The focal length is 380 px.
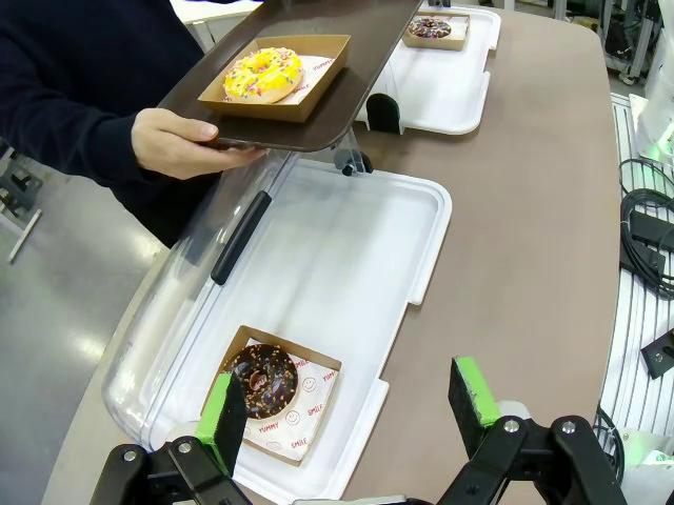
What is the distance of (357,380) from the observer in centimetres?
43.1

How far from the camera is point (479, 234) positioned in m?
0.49

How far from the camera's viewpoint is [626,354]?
1.606ft

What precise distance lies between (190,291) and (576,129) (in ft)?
2.09

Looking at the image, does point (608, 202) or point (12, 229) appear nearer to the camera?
point (608, 202)

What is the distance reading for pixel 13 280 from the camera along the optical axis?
6.694 feet

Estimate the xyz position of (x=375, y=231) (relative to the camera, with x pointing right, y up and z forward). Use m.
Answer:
(0.054, 0.035, 0.522)

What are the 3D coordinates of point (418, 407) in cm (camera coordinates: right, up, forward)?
(9.4, -17.1, 40.5)

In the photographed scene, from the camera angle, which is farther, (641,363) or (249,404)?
(641,363)

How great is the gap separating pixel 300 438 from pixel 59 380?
1.89 metres

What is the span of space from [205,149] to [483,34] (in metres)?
0.69

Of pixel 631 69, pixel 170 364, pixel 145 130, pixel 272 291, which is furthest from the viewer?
pixel 631 69

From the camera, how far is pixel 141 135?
349 mm

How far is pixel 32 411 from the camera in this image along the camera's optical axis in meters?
1.51

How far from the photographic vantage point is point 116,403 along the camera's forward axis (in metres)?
0.29

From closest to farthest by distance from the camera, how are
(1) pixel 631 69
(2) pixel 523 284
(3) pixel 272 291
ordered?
(2) pixel 523 284 < (3) pixel 272 291 < (1) pixel 631 69

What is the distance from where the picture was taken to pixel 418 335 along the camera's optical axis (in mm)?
446

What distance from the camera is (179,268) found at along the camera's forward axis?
0.36 m

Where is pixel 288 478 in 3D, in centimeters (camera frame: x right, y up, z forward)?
(-5.6, -25.8, 39.2)

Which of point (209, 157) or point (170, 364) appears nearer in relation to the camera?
point (170, 364)

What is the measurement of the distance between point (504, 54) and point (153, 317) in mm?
788

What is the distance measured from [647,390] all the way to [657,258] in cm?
24.6

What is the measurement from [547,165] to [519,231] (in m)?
0.14
